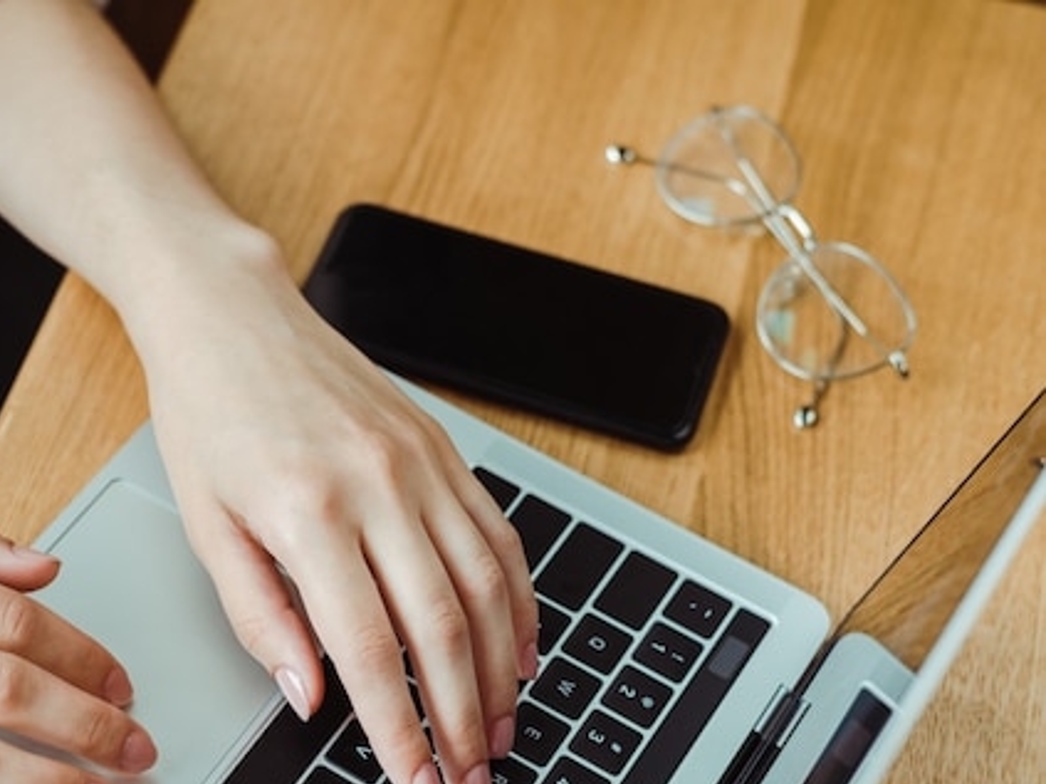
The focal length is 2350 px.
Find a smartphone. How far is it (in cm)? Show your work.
Position in the image: (523, 325)
Edge pixels: (315, 265), (710, 384)
Apparent size = sqrt((710 - 315)^2 + (384 - 265)^2) = 413 px
True size: about 14.1 cm
Depth = focal length * true size / apparent size = 2350 * 14.1 / 413 = 80.2 cm
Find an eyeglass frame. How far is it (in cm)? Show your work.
Position in the image: (787, 238)
Edge pixels: (686, 124), (901, 377)
Apparent size = sqrt((901 - 686)^2 + (377 - 124)^2) = 332 px
True size: about 11.7 cm
Depth = focal length * true size / apparent size = 2350 * 11.7 / 332 = 82.8 cm
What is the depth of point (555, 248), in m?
0.83
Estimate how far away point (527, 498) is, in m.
0.77
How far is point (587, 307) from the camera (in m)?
0.81
